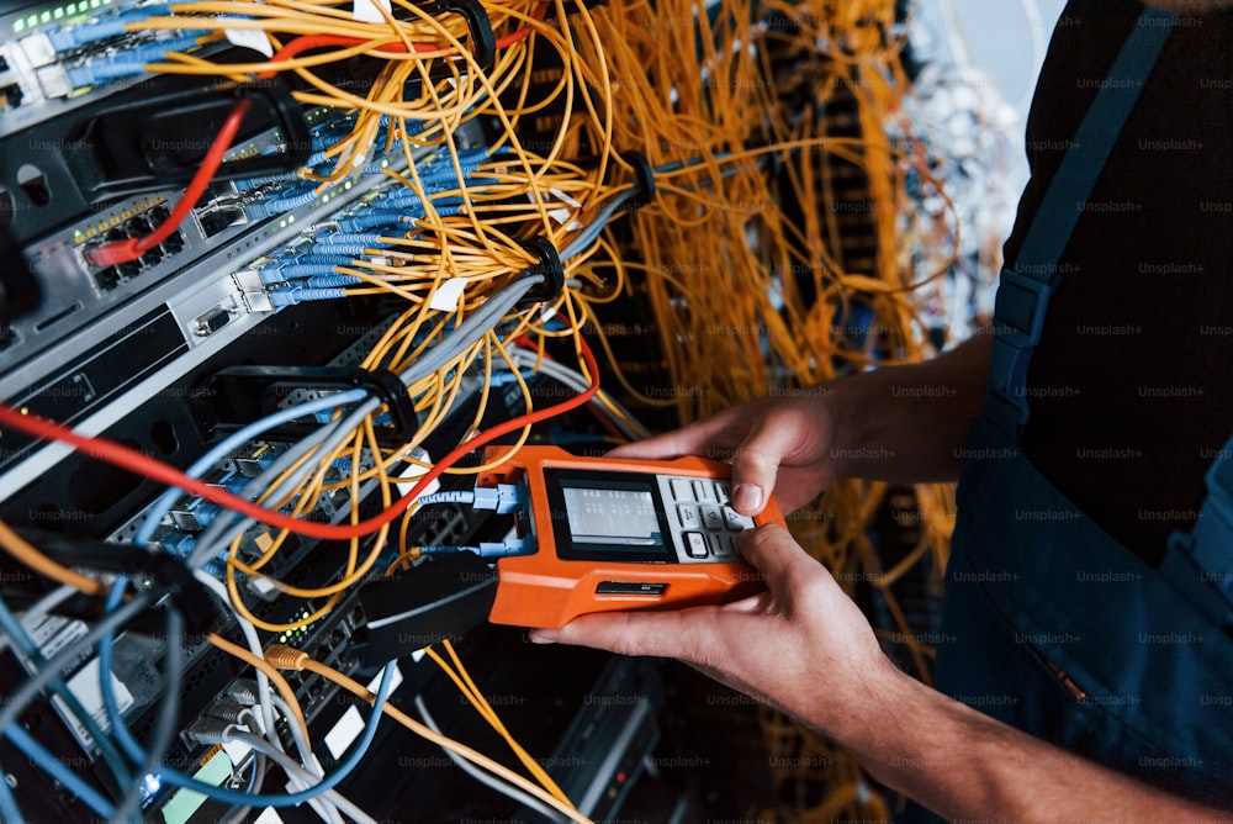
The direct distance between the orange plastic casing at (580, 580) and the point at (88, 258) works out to 281 mm.
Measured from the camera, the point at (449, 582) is 510 mm away.
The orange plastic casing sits 537 mm from the camera.
